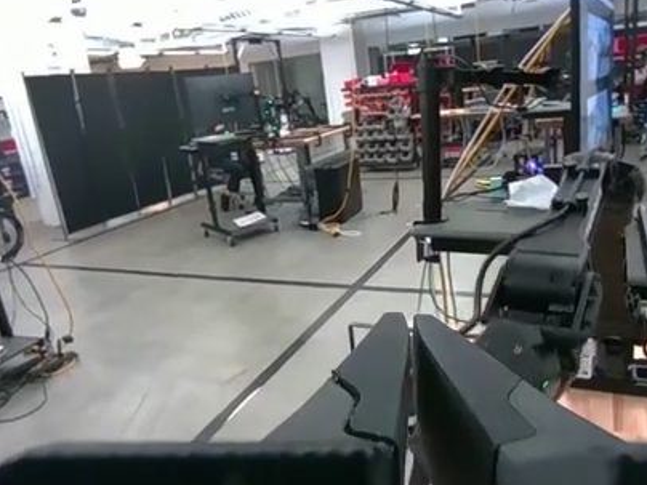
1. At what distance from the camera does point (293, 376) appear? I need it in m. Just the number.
2.710
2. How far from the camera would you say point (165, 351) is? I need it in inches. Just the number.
127.0
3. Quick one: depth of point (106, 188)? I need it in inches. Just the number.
229.8
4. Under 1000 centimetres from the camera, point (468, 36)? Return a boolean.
true
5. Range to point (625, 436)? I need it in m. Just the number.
0.751
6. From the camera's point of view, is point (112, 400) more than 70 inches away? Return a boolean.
true
